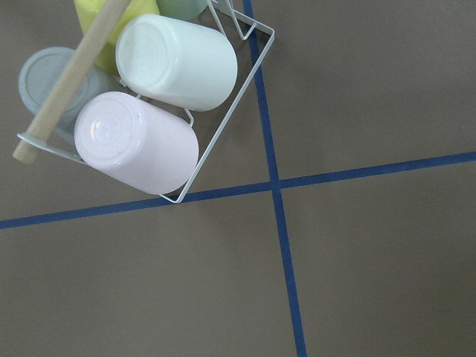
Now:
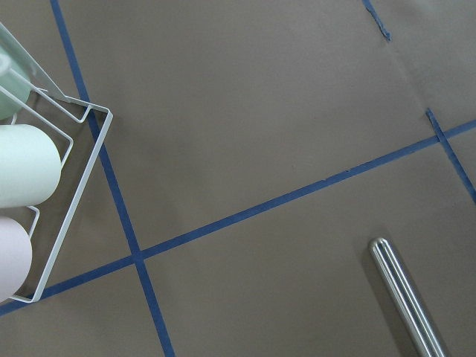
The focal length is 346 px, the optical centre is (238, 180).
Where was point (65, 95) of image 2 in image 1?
[232, 9]
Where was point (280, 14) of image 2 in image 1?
out of view
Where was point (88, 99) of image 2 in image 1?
[252, 17]
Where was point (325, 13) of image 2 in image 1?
out of view
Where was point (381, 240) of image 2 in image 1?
out of view
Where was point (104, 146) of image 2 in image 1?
[261, 68]
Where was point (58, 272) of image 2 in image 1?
[200, 181]
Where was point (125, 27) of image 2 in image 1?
out of view
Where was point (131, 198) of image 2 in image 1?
[279, 127]
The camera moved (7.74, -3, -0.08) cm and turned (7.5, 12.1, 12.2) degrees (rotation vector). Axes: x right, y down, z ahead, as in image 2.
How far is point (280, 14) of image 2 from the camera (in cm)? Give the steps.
Same point in image 1: out of view, so can't triangulate
Depth by eye ≈ 46.9 cm
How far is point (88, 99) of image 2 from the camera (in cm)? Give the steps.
Same point in image 1: (252, 17)
Lens distortion: small
With the camera's turn undone = (252, 17) rotated by (-7.5, -12.1, -12.2) degrees = (151, 75)
Shift in x = 151 − 88 = 63 px
Pixels from centre = 151 − 238 = -87 px
Depth = (focal length × move right − pixels from centre × move ahead) ÷ shift = (346 × 7.74 − (-87) × (-0.08)) ÷ 63 = (2678.04 − 6.96) ÷ 63 = 2671.08 ÷ 63 = 42.4 cm
